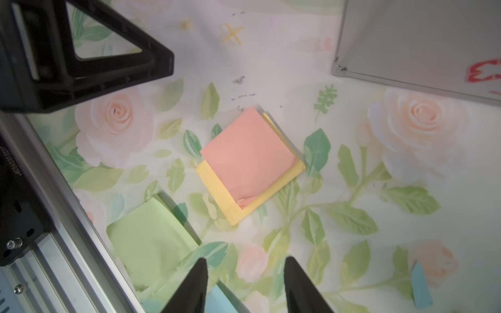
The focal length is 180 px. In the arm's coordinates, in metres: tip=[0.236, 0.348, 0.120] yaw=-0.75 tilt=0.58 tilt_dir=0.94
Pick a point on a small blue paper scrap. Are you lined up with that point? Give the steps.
Small blue paper scrap: pixel (423, 301)
Spot straight below the gripper: (254, 222)
Offset right in the picture ≈ 0.179 m
Offset up in the picture ≈ -0.072 m
Picture right, in the arm's axes = (cos(yaw), sin(yaw)) = (cos(-0.75), sin(-0.75)) = (0.732, -0.682)
Picture up, in the arm's axes = (-sin(yaw), cos(yaw)) = (0.682, 0.732)
Move = offset right × picture right + offset up × picture up = 0.179 × (0.732, -0.682) + (-0.072) × (0.682, 0.732) = (0.082, -0.175) m
Target = tip + move = (0.236, 0.348) + (0.082, -0.175) = (0.318, 0.173) m
Distance to move = √(0.082² + (-0.175)²) = 0.193 m
Lined up (within 0.02 m)? 0.193 ≥ 0.02, so no
